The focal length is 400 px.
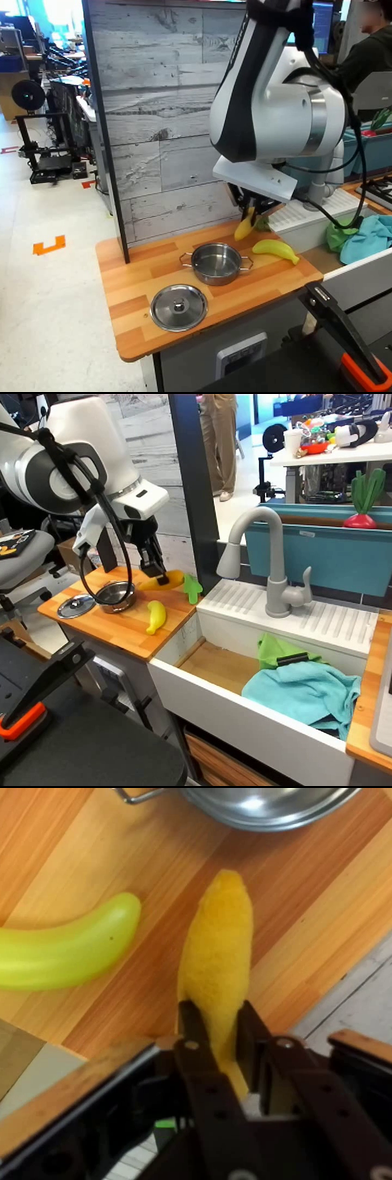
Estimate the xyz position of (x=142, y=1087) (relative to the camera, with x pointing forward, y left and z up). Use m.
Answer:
(0.116, 0.016, -0.030)

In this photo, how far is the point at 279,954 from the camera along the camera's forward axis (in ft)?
0.755

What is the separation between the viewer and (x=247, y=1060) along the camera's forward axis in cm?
14.9

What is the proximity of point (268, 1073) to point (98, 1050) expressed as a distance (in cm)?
13.0

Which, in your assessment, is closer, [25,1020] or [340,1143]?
[340,1143]

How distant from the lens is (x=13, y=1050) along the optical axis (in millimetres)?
330

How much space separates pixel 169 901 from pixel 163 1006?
61mm

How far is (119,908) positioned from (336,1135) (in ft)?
0.432

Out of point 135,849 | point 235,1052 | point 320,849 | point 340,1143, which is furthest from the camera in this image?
point 320,849

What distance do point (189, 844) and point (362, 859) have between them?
0.301 feet

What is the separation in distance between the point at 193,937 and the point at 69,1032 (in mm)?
101

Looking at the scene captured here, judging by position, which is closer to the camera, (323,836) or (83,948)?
(83,948)

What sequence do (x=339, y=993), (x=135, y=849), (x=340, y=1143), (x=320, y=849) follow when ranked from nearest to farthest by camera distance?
(x=340, y=1143) → (x=135, y=849) → (x=320, y=849) → (x=339, y=993)

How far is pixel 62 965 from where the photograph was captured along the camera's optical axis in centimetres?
17.4

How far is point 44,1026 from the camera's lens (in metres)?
0.216

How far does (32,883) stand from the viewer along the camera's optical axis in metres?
0.181

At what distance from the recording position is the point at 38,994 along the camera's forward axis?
206 millimetres

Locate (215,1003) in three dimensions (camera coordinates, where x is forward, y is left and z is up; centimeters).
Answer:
(16.0, -0.7, -0.8)

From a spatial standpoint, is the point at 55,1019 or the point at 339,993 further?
the point at 339,993

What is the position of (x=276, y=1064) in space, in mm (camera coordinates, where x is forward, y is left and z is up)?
(119, -23, -23)

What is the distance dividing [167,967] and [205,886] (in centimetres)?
4.7

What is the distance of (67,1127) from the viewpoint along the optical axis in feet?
0.294

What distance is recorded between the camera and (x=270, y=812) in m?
0.174
